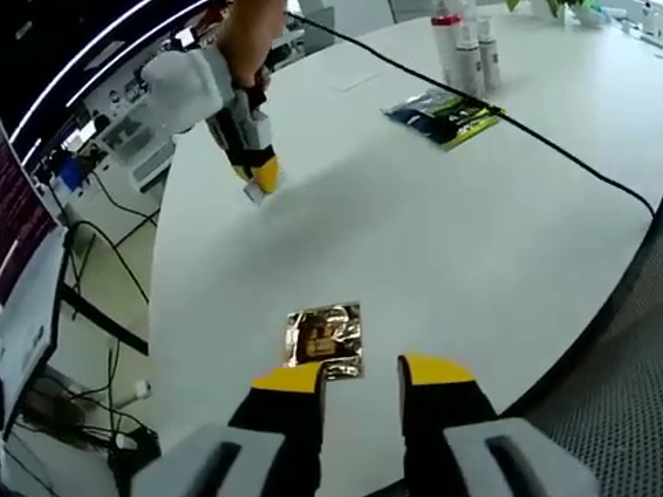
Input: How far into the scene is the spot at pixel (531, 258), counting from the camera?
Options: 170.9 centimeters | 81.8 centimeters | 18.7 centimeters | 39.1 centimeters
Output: 18.7 centimeters
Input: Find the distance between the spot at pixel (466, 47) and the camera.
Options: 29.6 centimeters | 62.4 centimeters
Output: 29.6 centimeters
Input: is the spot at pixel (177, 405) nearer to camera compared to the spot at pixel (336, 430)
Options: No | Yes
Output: No
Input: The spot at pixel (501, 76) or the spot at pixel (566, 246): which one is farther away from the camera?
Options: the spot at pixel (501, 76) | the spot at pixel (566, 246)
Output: the spot at pixel (501, 76)
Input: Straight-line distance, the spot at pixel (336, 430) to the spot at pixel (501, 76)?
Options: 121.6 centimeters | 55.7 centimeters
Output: 55.7 centimeters
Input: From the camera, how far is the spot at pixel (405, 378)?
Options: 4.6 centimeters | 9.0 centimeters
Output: 9.0 centimeters
